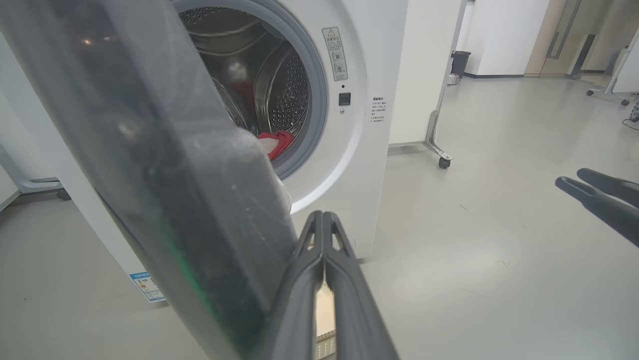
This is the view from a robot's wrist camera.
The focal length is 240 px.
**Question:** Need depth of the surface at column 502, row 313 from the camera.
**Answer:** about 675 mm

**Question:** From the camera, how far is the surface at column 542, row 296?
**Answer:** about 744 mm

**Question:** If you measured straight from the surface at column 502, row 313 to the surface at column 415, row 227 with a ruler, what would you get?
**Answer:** about 361 mm

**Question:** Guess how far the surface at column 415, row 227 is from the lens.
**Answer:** about 916 mm

